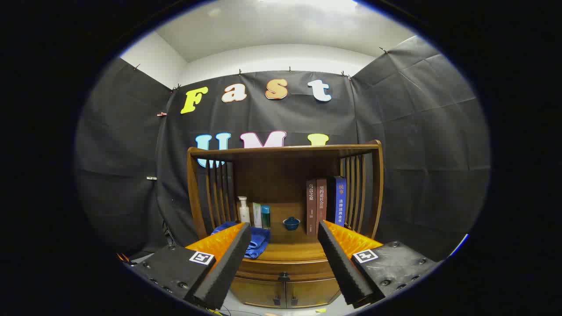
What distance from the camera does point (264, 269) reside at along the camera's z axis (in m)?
0.324

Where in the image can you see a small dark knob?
(283, 277)

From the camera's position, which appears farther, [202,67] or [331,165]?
[202,67]

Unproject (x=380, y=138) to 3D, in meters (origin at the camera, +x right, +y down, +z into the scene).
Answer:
(0.720, -0.216, 0.898)

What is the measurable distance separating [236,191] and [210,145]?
22.28 inches

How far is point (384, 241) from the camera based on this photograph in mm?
701

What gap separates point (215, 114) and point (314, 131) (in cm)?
81.7

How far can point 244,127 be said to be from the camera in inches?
40.38

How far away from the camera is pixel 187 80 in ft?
3.563

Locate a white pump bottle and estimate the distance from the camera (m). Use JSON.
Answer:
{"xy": [243, 211], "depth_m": 0.574}

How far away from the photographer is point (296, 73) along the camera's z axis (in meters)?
1.075

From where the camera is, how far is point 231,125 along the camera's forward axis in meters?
1.027

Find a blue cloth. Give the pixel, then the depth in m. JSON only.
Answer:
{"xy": [254, 242], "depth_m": 0.384}

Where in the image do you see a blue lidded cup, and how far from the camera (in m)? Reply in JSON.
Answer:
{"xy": [291, 223], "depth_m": 0.560}

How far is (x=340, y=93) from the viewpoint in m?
1.058

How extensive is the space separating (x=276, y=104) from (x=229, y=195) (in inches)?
32.93

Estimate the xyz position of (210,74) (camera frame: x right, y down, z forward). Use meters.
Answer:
(-0.789, -1.102, 1.096)

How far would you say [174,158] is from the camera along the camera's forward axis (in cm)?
100.1

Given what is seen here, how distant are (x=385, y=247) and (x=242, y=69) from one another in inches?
64.48

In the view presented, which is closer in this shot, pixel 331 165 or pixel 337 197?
pixel 337 197

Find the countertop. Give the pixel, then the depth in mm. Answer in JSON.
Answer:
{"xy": [287, 250], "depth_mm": 403}

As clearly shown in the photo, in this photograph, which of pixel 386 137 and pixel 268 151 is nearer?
pixel 268 151
